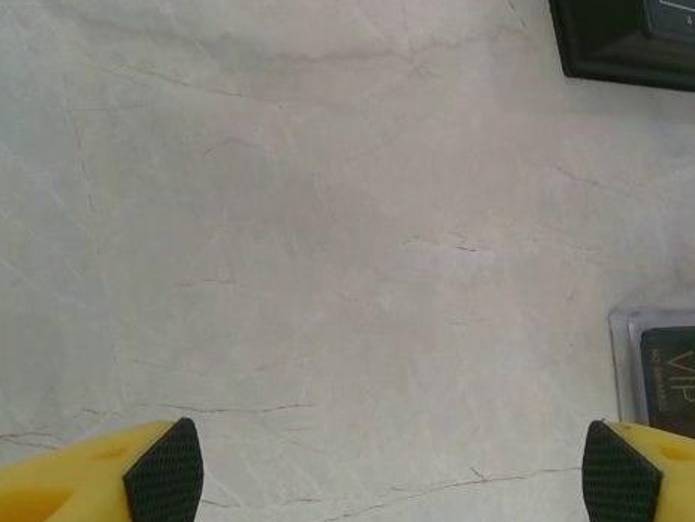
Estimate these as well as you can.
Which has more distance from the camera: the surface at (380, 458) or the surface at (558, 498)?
surface at (558, 498)
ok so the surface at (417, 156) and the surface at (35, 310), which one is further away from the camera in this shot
surface at (417, 156)
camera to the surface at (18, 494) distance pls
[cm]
7.2
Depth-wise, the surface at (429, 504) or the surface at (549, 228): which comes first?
surface at (429, 504)
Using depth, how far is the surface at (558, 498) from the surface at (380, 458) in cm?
8.1
